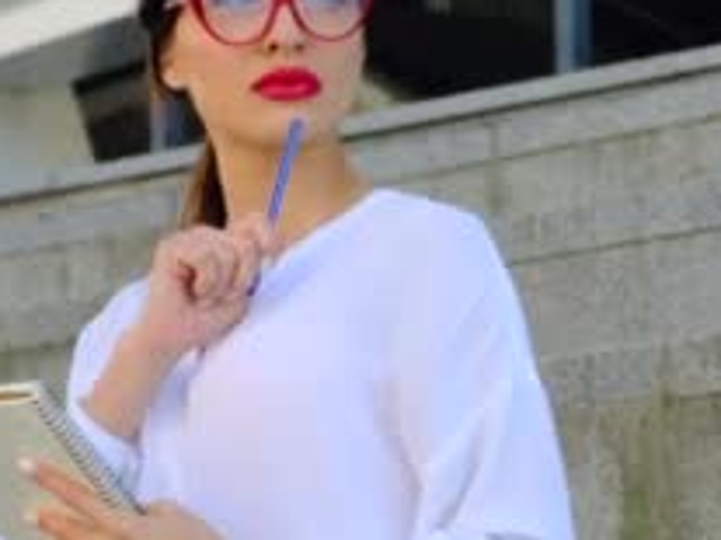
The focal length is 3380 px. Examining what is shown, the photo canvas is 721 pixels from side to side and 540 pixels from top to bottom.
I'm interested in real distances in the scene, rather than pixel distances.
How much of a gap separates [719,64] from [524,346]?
14.6 ft

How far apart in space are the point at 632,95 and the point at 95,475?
15.6 ft

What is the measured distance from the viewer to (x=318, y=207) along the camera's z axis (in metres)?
2.82

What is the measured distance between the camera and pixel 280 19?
9.14ft

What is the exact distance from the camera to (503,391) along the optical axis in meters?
2.59

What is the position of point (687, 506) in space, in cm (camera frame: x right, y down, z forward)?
(45, 33, 466)

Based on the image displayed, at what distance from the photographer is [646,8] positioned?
43.7ft

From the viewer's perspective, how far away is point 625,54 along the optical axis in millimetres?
8922

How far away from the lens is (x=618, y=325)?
226 inches

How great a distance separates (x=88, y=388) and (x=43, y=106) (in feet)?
47.0

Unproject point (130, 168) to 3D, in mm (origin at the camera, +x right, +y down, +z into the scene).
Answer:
(-568, -249, 8343)

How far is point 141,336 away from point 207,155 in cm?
26

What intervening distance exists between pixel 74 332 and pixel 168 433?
3.62 metres

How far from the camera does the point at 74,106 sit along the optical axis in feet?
54.8

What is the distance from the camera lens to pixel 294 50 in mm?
2786

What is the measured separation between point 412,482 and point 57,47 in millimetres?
12534

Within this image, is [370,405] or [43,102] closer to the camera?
[370,405]

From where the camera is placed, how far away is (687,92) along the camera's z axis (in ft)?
22.6

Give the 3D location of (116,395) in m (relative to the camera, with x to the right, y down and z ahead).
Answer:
(-0.20, 0.10, 2.75)
